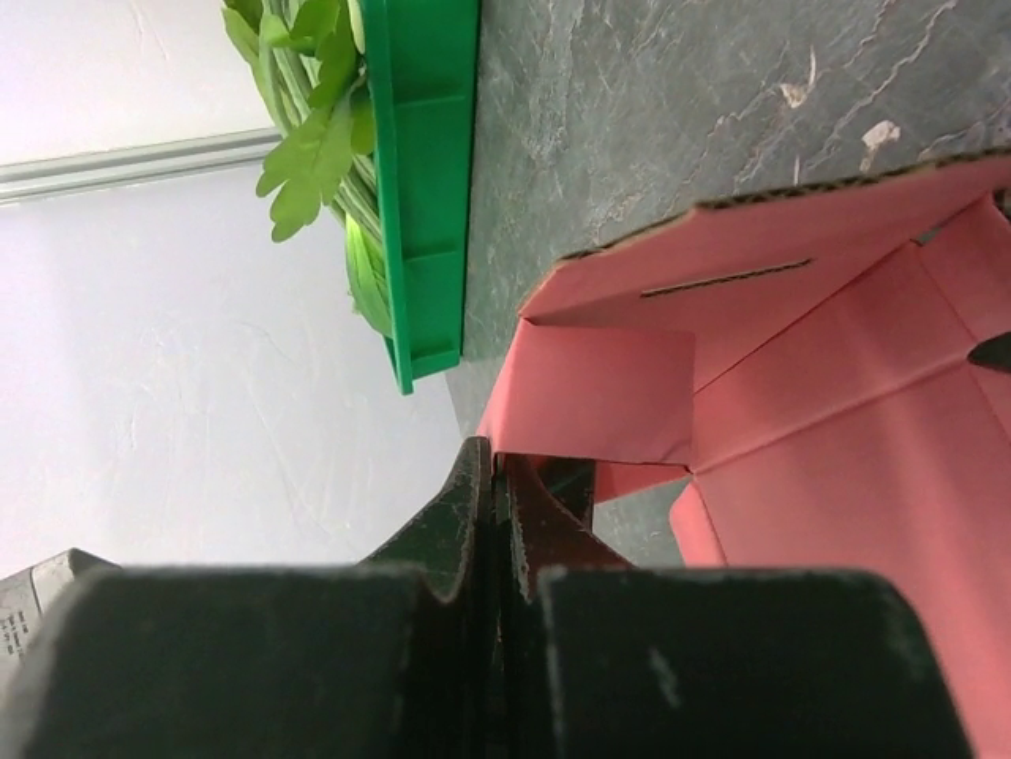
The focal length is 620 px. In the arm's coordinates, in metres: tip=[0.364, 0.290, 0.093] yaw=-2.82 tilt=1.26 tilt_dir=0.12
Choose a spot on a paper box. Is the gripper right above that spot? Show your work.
Paper box: at (766, 347)
Going straight down, the gripper lands at: (758, 389)
Error right in the picture: about -0.002 m
Error up in the picture: about 0.013 m
Picture right, in the arm's axes = (cos(yaw), sin(yaw)) = (cos(-2.82), sin(-2.82)) = (-0.949, -0.316)
Picture up, in the arm's axes = (-sin(yaw), cos(yaw)) = (0.316, -0.949)
Move = error right * picture right + error up * picture up = -0.002 * (-0.949, -0.316) + 0.013 * (0.316, -0.949) = (0.006, -0.012) m
New position = tip + move = (0.364, 0.290) + (0.006, -0.012) = (0.370, 0.278) m
Distance to move = sqrt(0.006^2 + (-0.012)^2) = 0.013 m
Lined up (within 0.02 m)? 0.013 < 0.02, so yes
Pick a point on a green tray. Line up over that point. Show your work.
Green tray: at (419, 40)
Going straight down, the gripper lands at: (758, 389)
Error right in the picture: about -0.235 m
Error up in the picture: about 0.045 m
Picture right, in the arm's axes = (cos(yaw), sin(yaw)) = (cos(-2.82), sin(-2.82)) = (-0.949, -0.316)
Picture up, in the arm's axes = (-sin(yaw), cos(yaw)) = (0.316, -0.949)
Move = error right * picture right + error up * picture up = -0.235 * (-0.949, -0.316) + 0.045 * (0.316, -0.949) = (0.237, 0.032) m
New position = tip + move = (0.364, 0.290) + (0.237, 0.032) = (0.601, 0.322) m
Distance to move = sqrt(0.237^2 + 0.032^2) = 0.239 m
Lined up to begin with (within 0.02 m)? 0.239 >= 0.02, so no
